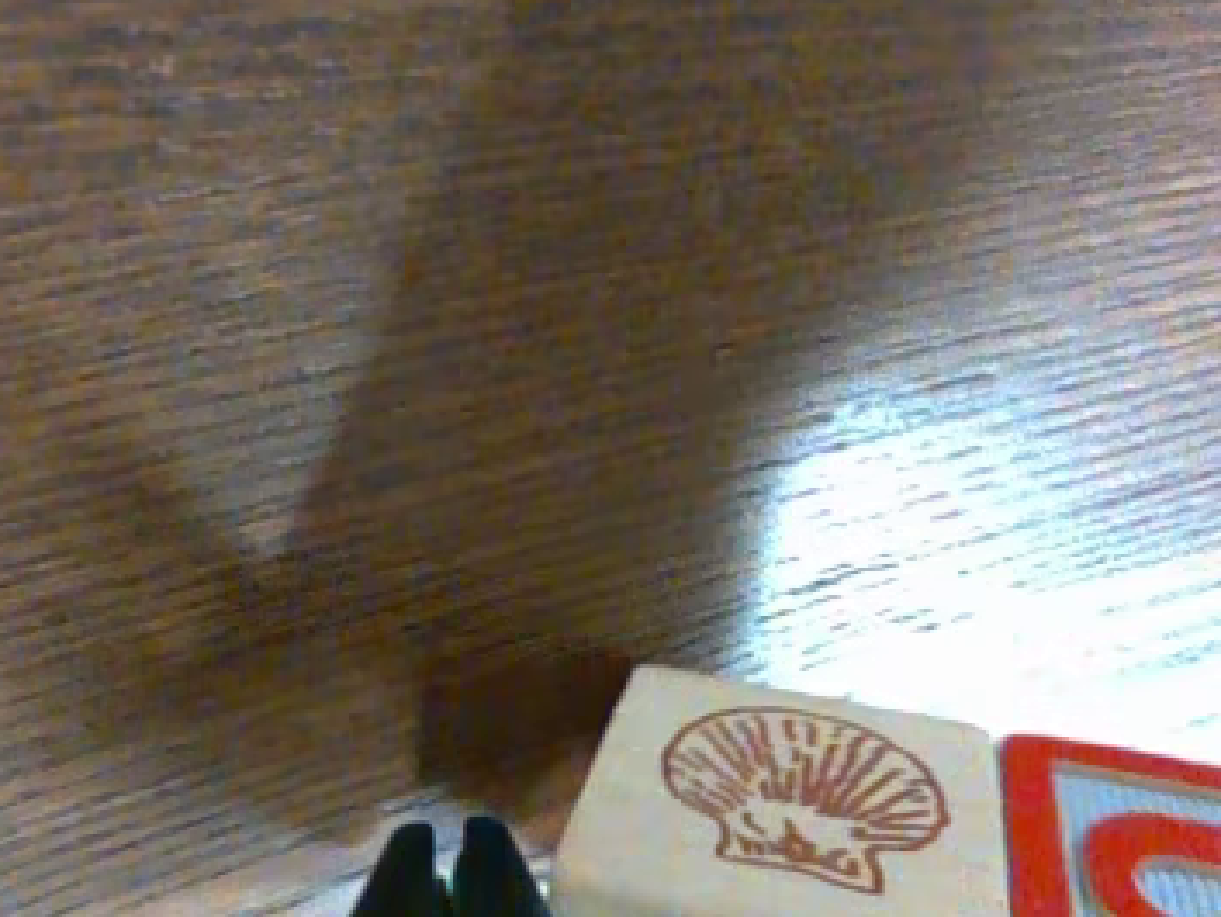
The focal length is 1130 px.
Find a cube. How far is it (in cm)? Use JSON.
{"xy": [779, 863], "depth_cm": 8.3}
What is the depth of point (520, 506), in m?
0.093
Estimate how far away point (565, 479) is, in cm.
9.3
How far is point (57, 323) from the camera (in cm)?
7.4
